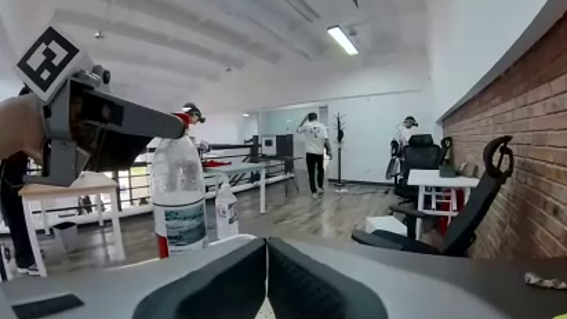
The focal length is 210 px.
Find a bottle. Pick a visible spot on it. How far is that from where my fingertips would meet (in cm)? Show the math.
Where the fingertips would meet: pixel (254, 235), depth ≈ 10.7 cm
Bottle: pixel (177, 171), depth ≈ 22.5 cm
Ahead = object depth - fingertip depth = 22.5 - 10.7 = 11.8 cm
Right of the fingertips ≈ -9.6 cm
Down from the fingertips ≈ -1.3 cm
Total distance = sqrt(ahead^2 + right^2 + down^2) = sqrt(11.8^2 + (-9.6)^2 + (-1.3)^2) = 15.3 cm
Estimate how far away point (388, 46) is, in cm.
415.5
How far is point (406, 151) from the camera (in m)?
2.704
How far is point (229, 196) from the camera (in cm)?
70.7
